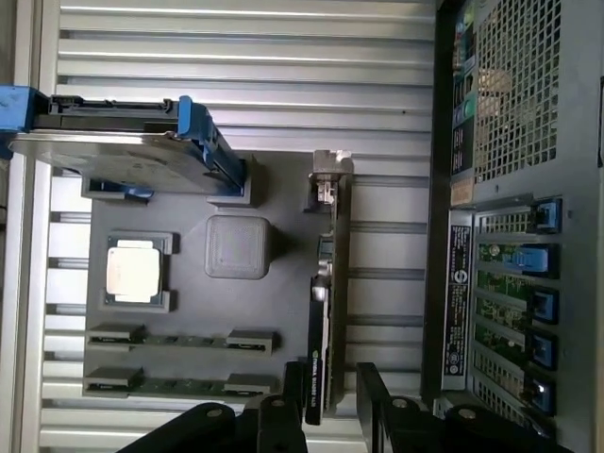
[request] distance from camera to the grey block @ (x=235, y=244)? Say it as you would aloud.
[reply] one hundred sixty-nine millimetres
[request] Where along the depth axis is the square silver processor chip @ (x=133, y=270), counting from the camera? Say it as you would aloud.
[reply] two hundred ninety-four millimetres
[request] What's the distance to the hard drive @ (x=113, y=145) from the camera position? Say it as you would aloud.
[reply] one hundred sixty-nine millimetres
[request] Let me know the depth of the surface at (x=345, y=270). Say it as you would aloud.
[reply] three hundred eight millimetres
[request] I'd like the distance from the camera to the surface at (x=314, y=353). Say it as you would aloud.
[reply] two hundred thirty-four millimetres
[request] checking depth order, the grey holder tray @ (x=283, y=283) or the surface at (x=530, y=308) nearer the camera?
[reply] the surface at (x=530, y=308)
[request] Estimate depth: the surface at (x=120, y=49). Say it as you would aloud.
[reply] three hundred twenty-two millimetres
